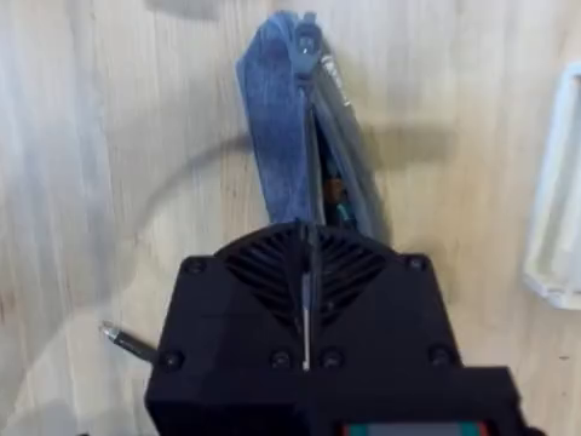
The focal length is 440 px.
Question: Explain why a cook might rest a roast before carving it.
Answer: Resting a roast helps it hold on to more of its juices when it's carved.

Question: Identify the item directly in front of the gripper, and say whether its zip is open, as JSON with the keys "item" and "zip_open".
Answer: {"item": "fabric pouch", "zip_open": true}

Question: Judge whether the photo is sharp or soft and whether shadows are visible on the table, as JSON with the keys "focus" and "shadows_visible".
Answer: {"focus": "soft", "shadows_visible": true}

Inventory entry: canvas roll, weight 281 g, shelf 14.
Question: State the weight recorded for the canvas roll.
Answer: The canvas roll's recorded weight is 281 g.

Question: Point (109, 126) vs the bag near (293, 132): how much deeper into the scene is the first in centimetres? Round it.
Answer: 8

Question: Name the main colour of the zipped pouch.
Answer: Greyish blue

